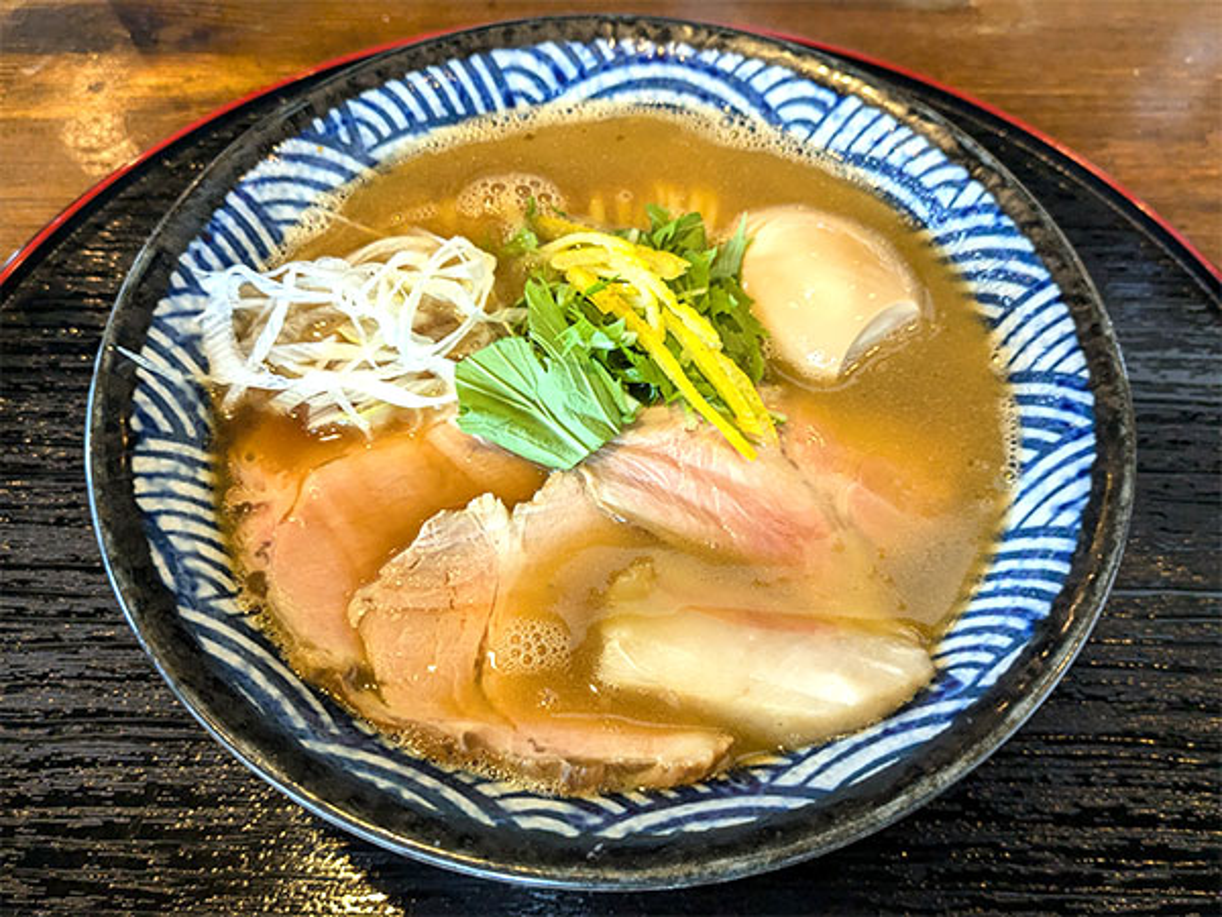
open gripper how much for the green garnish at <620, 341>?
6.3 cm
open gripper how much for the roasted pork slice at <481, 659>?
5.6 cm
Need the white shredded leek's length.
6.8 cm
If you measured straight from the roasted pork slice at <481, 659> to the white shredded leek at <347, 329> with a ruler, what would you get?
8.2 cm
